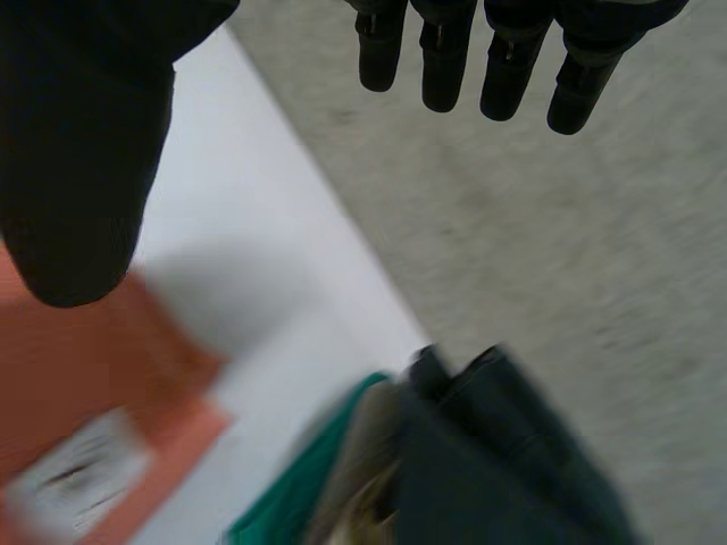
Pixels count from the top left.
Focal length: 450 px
<question>From this vantage point, how far off is the spot at pixel (328, 245)?</question>
<answer>Roughly 520 mm</answer>
<question>Okay, the spot at pixel (591, 422) versus the spot at pixel (243, 164): which one's closer to the camera?</question>
<answer>The spot at pixel (243, 164)</answer>
<question>Estimate the distance between the camera and the spot at pixel (422, 333).</question>
<answer>Roughly 638 mm</answer>
<question>Work out how far the spot at pixel (110, 316) is from the camera's viewpoint.</question>
<answer>Roughly 244 mm</answer>
<question>What depth would a depth sensor at the camera report for the spot at pixel (203, 153)?</question>
<answer>Roughly 397 mm</answer>
<question>Depth reading at the spot at pixel (528, 327)?</question>
<answer>Roughly 591 mm</answer>
<question>how far away is the spot at pixel (110, 316) from the spot at pixel (422, 333)</question>
<answer>Roughly 459 mm</answer>
